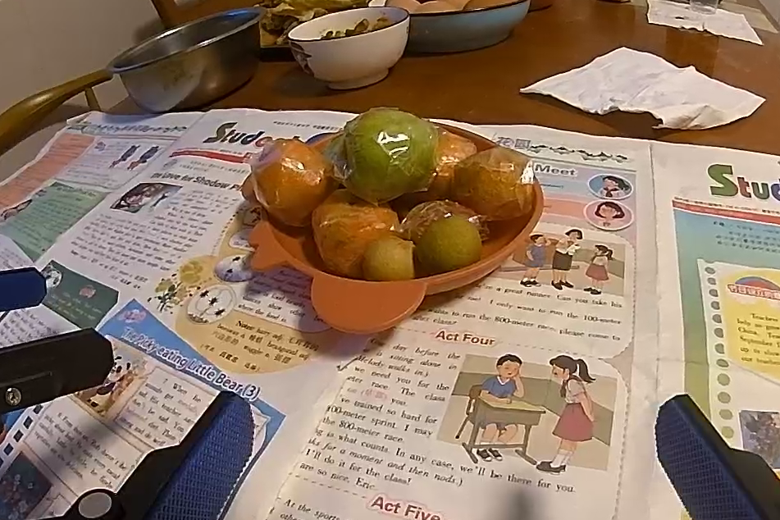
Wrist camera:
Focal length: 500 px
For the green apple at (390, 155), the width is 0.05 m.
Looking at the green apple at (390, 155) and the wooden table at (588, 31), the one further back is the wooden table.
